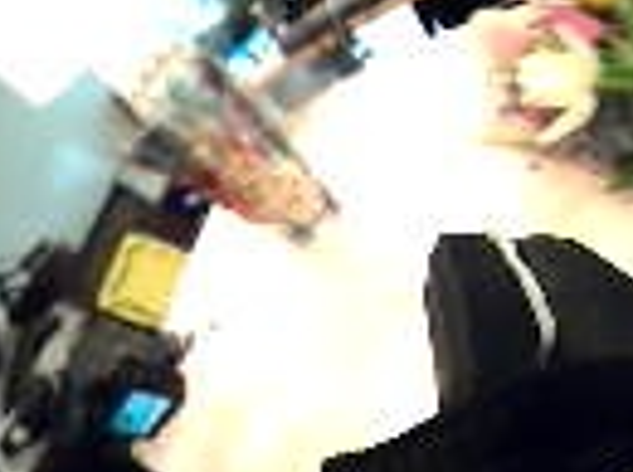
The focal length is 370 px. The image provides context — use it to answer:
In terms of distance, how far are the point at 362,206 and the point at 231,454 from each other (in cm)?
32.6

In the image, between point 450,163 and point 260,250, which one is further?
point 260,250

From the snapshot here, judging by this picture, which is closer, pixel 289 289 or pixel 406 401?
pixel 406 401

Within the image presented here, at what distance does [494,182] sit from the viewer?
33.0cm

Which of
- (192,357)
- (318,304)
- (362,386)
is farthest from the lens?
(192,357)

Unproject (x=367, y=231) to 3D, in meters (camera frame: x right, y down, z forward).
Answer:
(0.055, -0.006, 0.423)

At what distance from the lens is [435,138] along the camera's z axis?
44.1 cm

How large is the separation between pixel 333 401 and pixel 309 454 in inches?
2.14

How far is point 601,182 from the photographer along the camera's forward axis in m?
0.252

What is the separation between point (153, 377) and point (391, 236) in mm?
391

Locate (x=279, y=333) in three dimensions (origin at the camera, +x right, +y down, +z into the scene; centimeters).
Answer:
(-4.5, 10.9, 43.5)

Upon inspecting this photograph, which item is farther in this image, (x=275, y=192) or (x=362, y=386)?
(x=275, y=192)

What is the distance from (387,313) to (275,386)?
6.08 inches

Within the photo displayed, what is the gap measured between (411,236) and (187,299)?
51.5 cm

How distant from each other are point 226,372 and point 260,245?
0.671 ft

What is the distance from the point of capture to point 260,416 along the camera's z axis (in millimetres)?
379

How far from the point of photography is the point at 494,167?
343 millimetres

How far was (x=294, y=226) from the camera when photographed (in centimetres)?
47.7

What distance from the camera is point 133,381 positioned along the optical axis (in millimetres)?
494

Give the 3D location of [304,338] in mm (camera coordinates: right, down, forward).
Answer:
(-15, 106, 398)

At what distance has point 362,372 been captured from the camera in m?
0.309

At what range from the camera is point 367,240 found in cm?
41.2

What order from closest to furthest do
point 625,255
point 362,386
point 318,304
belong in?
point 625,255 → point 362,386 → point 318,304
